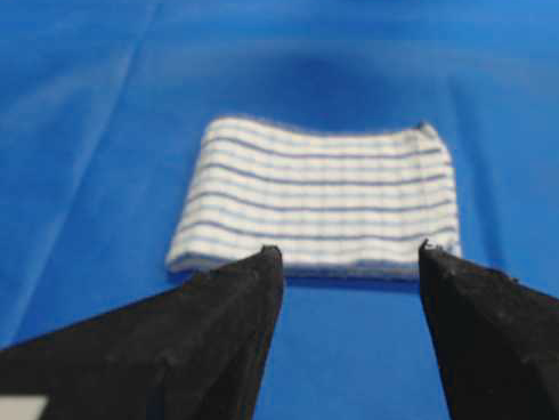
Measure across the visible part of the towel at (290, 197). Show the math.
Actual size ≈ 17.7 cm
Edge pixels: (187, 194), (455, 202)
Size in the image = sqrt((455 - 187)^2 + (202 - 194)^2) = 268 px
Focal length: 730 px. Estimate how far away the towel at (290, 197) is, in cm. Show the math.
Depth = focal length * actual size / size in the image = 730 * 17.7 / 268 = 48.2 cm
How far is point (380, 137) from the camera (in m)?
0.536
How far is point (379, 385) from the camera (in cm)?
39.3
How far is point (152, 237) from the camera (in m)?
0.472
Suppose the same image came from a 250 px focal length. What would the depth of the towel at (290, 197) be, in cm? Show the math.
Depth = focal length * actual size / size in the image = 250 * 17.7 / 268 = 16.5 cm
